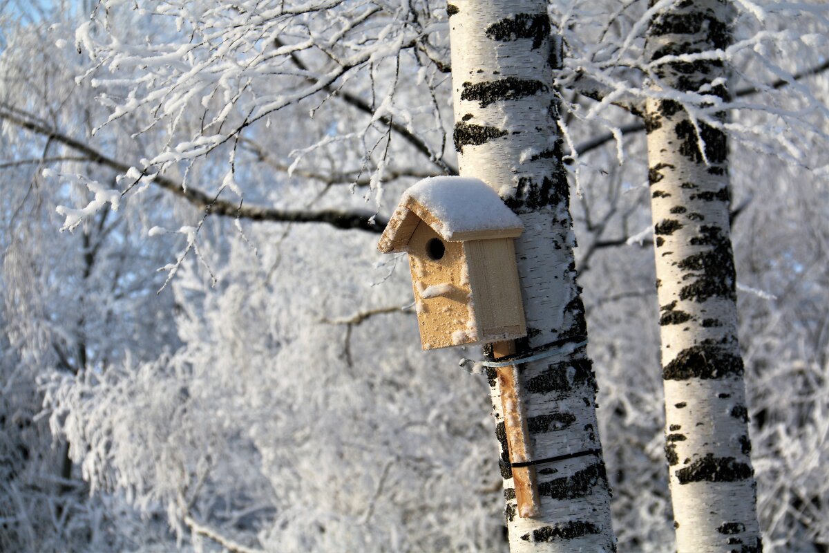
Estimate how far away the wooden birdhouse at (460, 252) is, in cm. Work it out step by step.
Opposite edges: (452, 176), (452, 347)
True span ≈ 30.0 cm
Apparent span = 347 − 176 = 171 px
Focal length ≈ 4570 px
Distance from the camera = focal length × true span / apparent span = 4570 × 30.0 / 171 = 801.8 cm
